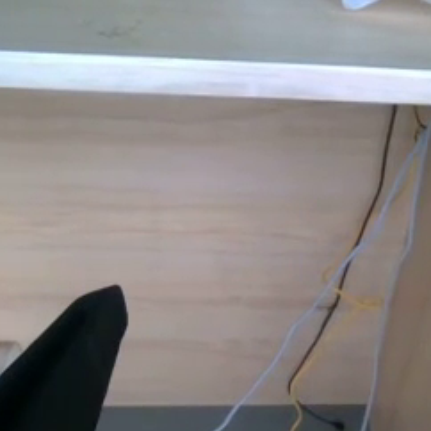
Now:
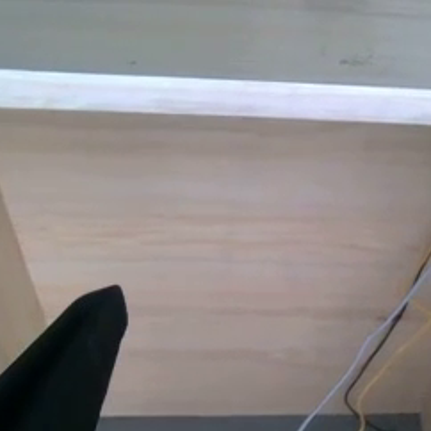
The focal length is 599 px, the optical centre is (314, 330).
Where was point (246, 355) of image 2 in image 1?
[185, 344]
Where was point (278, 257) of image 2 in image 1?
[205, 245]
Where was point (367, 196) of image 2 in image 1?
[288, 183]
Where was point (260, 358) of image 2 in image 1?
[200, 348]
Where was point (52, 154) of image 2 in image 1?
out of view
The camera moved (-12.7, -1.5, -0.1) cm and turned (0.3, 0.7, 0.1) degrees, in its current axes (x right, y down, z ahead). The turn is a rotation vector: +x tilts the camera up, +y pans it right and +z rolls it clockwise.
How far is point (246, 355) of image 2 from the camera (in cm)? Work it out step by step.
In image 1: (185, 344)
Lens distortion: small
Corrected for the turn = (185, 344) rotated by (-0.3, -0.7, -0.1) degrees = (177, 347)
Parallax in x = 177 - 246 = -69 px
Pixels from centre = 177 - 314 = -137 px
Depth = (focal length · move right - pixels from centre · move ahead) / parallax = (599 · (-12.7) - (-137) · (-0.1)) / (-69) = (-7607.3 - 13.7) / (-69) = -7621 / (-69) = 110.4 cm
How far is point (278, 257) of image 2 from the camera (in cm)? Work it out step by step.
In image 1: (205, 245)
Lens distortion: small
Corrected for the turn = (205, 245) rotated by (-0.3, -0.7, -0.1) degrees = (197, 248)
Parallax in x = 197 - 278 = -81 px
Pixels from centre = 197 - 314 = -117 px
Depth = (focal length · move right - pixels from centre · move ahead) / parallax = (599 · (-12.7) - (-117) · (-0.1)) / (-81) = (-7607.3 - 11.7) / (-81) = -7619 / (-81) = 94.1 cm
